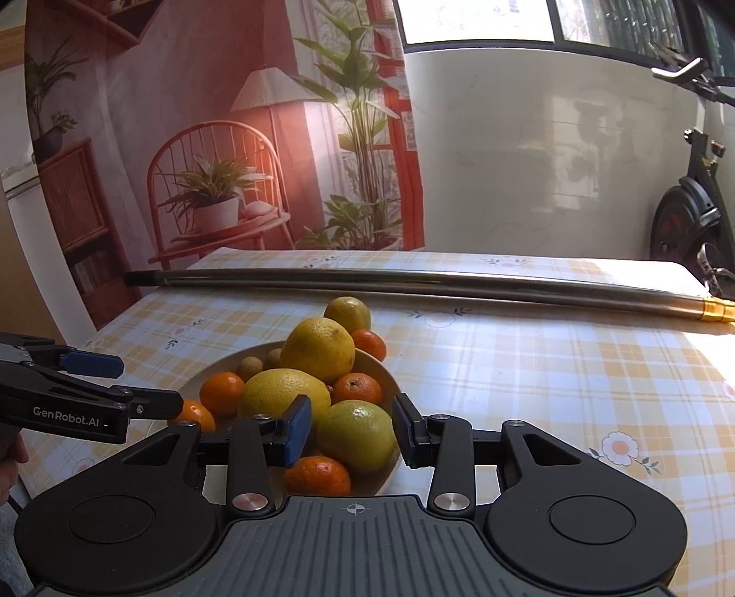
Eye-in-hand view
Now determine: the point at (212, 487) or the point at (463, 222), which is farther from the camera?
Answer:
the point at (463, 222)
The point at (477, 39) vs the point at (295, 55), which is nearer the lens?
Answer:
the point at (295, 55)
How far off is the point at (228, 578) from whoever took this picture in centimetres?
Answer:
3.7 cm
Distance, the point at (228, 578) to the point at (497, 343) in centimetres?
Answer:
30.1 cm
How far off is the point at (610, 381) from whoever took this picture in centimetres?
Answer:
22.3 cm
